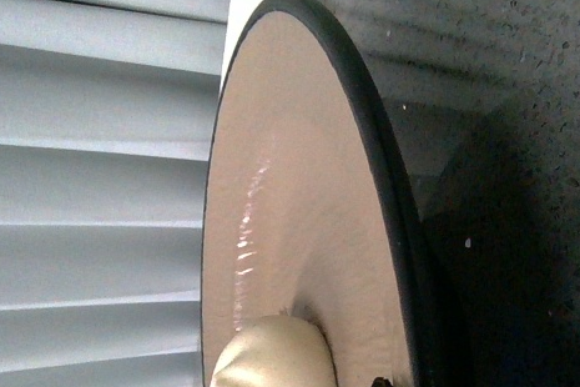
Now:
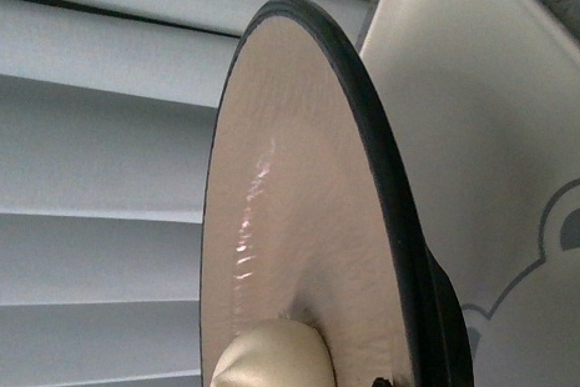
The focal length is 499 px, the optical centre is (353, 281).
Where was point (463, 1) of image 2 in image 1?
out of view
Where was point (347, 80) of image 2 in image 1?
on the gripper
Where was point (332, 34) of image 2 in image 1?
on the gripper
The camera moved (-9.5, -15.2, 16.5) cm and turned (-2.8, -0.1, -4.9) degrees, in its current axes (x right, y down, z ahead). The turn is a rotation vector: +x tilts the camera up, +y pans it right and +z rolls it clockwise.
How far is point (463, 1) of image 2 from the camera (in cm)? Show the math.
Match in image 1: out of view, so can't triangulate
Estimated depth ≈ 20.4 cm
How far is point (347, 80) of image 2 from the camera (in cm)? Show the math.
Match in image 1: it moves with the camera, so can't triangulate
Estimated depth ≈ 8.3 cm
